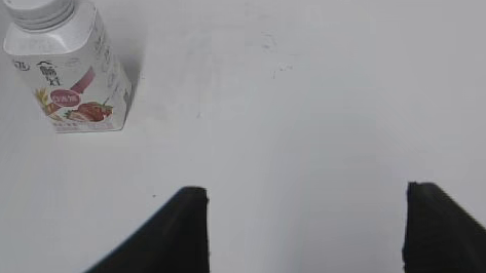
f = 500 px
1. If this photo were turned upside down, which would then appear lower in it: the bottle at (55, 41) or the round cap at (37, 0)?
the round cap
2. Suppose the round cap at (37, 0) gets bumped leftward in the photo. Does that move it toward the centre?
no
